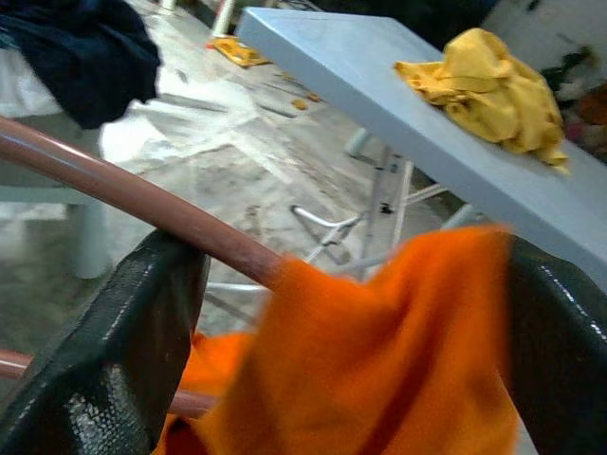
distance from camera to the spot at (384, 310) (meters)?
about 0.078 m

What's the depth of the spot at (321, 348) in this frame (meters)?
about 0.076 m

dist the spot at (102, 75) to the spot at (474, 31) (meters)?
about 0.572 m

What is the distance between the spot at (95, 84) and the spot at (384, 310), measured point to point (meters)?
about 0.600 m

How far away from the viewer does the spot at (95, 84) sit (meters)?
about 0.545 m

Need depth of the spot at (438, 176) from the camera. (in meters)
about 0.514 m

